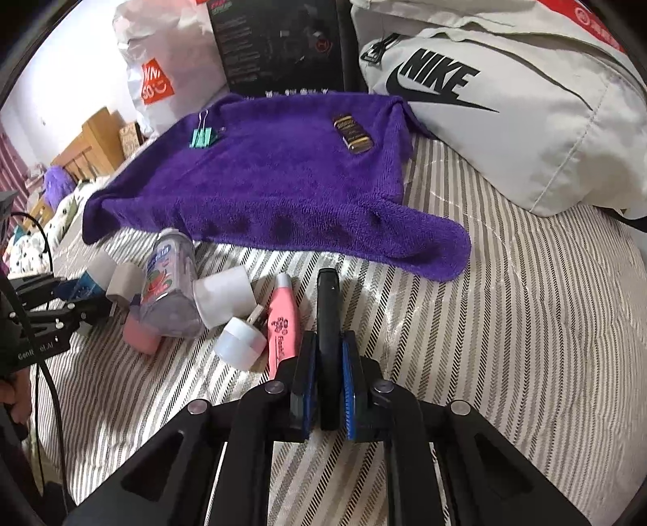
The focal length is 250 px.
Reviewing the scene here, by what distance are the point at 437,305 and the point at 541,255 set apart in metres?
0.11

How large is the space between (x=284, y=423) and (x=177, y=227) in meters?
0.17

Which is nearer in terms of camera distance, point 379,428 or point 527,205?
point 379,428

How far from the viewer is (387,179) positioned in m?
0.14

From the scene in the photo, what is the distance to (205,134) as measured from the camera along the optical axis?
261mm

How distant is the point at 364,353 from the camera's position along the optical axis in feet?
0.40

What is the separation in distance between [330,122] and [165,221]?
0.21 metres

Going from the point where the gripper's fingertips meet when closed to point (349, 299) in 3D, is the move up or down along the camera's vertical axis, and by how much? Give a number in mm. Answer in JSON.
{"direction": "up", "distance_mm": 23}

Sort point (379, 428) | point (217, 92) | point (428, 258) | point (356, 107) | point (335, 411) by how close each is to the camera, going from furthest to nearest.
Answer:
point (217, 92) → point (356, 107) → point (428, 258) → point (335, 411) → point (379, 428)

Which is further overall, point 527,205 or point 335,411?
point 527,205

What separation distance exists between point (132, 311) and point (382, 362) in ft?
0.54

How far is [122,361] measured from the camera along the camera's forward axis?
0.13m

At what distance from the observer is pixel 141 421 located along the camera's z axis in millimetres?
105

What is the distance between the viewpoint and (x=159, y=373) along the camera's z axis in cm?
12.4

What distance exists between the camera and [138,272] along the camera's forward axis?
150mm

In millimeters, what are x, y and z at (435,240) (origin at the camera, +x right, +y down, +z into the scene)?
(55, -18, 121)

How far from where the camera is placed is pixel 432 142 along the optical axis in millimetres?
229

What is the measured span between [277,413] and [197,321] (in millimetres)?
77

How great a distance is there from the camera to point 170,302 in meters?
0.11

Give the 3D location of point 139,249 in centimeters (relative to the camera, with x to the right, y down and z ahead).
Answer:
(-18.4, -2.5, 18.9)

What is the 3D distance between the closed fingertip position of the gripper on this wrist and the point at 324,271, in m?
0.04

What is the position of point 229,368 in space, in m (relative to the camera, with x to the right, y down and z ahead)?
(-0.056, 0.052, 0.125)

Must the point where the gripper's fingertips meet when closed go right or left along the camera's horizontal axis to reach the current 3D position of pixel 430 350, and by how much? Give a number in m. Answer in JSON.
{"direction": "right", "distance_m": 0.053}

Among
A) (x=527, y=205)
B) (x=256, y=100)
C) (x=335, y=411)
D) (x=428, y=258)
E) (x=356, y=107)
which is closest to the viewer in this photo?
(x=335, y=411)

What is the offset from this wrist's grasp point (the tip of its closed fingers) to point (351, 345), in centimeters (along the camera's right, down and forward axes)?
(0.9, -0.6, -2.6)

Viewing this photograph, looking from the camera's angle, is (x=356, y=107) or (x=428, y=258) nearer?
(x=428, y=258)

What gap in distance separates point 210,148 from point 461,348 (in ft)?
1.10
